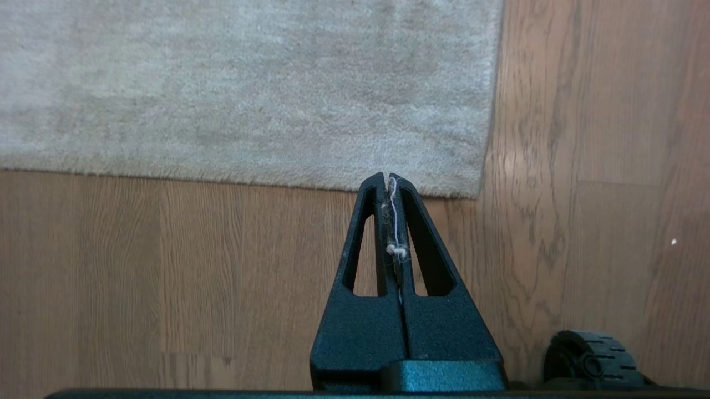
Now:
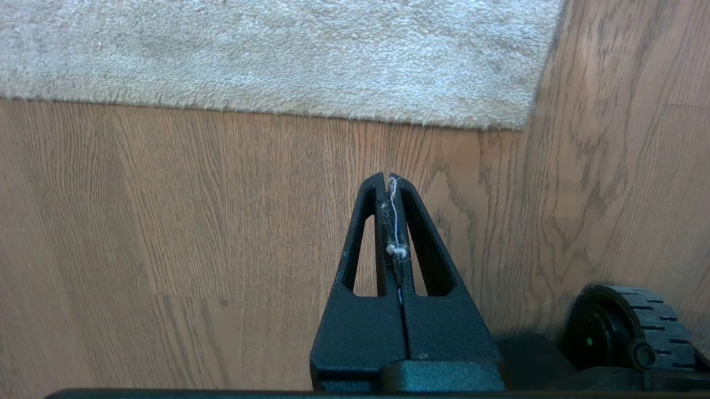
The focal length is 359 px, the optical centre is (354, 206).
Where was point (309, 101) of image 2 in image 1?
[316, 177]
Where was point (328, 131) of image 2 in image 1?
[329, 201]
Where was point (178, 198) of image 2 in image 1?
[201, 256]
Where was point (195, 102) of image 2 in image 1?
[229, 177]
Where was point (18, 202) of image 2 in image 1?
[62, 261]
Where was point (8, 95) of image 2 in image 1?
[85, 172]
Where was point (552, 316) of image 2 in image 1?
[529, 369]
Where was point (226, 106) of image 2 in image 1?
[252, 180]
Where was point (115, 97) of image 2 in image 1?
[168, 173]
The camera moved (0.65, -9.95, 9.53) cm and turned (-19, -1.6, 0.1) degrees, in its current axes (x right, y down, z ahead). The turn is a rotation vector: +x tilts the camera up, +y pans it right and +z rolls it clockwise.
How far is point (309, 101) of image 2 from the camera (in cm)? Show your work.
In image 1: (316, 177)
Lens distortion: small
With the camera's turn undone = (316, 177) rotated by (19, 1.6, -0.1) degrees = (323, 49)
Parallax in y = 49 - 101 = -52 px
Pixels from centre = 49 - 206 = -157 px
Depth = (focal length * move down - pixels from centre * move ahead) / parallax = (359 * (-9.95) - (-157) * 9.53) / (-52) = (-3572.05 - (-1496.21)) / (-52) = -2075.84 / (-52) = 39.9 cm
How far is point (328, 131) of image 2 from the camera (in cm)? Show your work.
In image 1: (329, 201)
Lens distortion: small
With the camera's turn undone = (329, 201) rotated by (19, 1.6, -0.1) degrees = (338, 77)
Parallax in y = 77 - 131 = -54 px
Pixels from centre = 77 - 206 = -129 px
Depth = (focal length * move down - pixels from centre * move ahead) / parallax = (359 * (-9.95) - (-129) * 9.53) / (-54) = (-3572.05 - (-1229.37)) / (-54) = -2342.68 / (-54) = 43.4 cm
